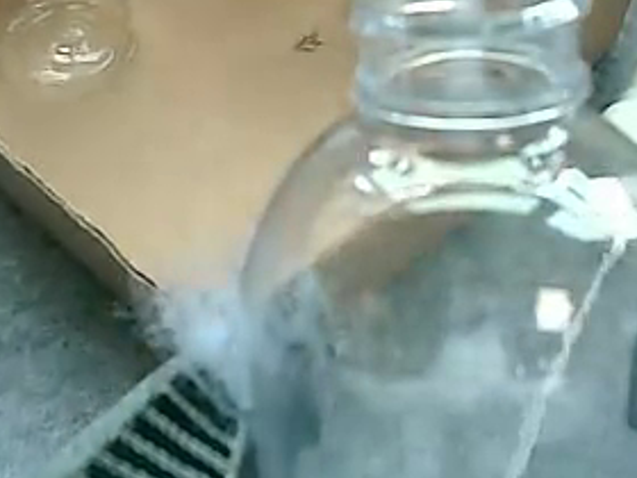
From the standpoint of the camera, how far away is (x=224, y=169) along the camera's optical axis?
272 millimetres

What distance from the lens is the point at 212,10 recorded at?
309 millimetres

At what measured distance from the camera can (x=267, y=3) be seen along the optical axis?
309 mm

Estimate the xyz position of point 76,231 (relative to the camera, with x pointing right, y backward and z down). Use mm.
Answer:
(-54, -232, -2)

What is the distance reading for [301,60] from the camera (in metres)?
0.29

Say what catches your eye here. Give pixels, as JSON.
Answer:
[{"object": "uncapped bottle", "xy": [465, 301]}]

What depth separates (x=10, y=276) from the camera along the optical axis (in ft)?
0.85

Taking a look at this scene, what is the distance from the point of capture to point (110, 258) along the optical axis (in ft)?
0.73

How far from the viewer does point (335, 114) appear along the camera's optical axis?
0.28 metres

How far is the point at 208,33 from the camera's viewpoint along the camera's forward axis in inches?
11.94
